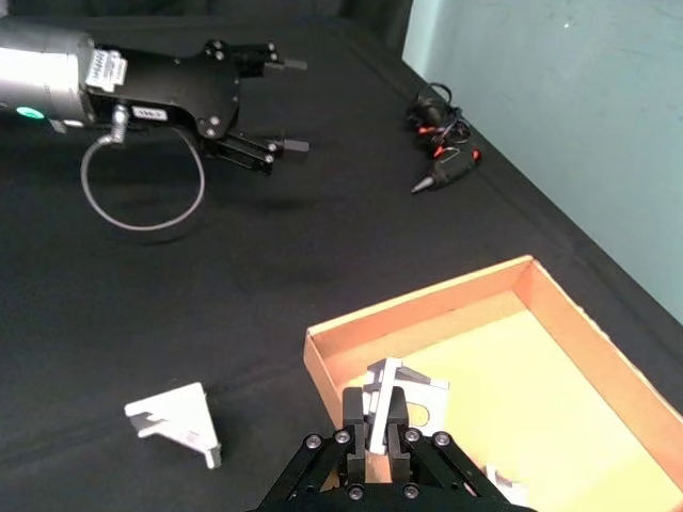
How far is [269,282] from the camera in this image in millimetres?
336

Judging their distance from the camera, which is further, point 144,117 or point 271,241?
point 271,241

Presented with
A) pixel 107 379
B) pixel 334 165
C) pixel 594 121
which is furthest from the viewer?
pixel 594 121

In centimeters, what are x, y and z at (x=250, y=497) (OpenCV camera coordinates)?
(-5.1, 13.6, 23.5)

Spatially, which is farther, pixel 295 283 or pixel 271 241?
pixel 271 241

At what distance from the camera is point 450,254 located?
0.390 m

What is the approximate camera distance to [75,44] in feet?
0.832

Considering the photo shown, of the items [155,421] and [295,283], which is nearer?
[155,421]

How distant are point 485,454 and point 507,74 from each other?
767 millimetres

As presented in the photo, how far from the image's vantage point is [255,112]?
49.1 cm

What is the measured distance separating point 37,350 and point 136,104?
17.3 centimetres

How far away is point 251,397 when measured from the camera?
0.897ft

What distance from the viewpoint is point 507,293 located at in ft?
1.200

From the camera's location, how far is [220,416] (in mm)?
262

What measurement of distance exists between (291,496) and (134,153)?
38.7 cm

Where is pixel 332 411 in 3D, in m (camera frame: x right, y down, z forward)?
(-0.005, 0.097, 0.264)

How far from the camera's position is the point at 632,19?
599 mm

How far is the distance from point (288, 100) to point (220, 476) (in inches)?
16.67

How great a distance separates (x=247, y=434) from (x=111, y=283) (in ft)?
0.509

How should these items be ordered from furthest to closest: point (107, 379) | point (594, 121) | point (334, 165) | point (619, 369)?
point (594, 121) > point (334, 165) > point (619, 369) > point (107, 379)

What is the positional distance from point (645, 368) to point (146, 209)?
1.437ft

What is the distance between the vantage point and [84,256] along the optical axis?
0.324 m

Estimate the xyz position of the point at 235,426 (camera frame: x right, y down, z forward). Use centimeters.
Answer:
(-6.5, 10.5, 26.0)
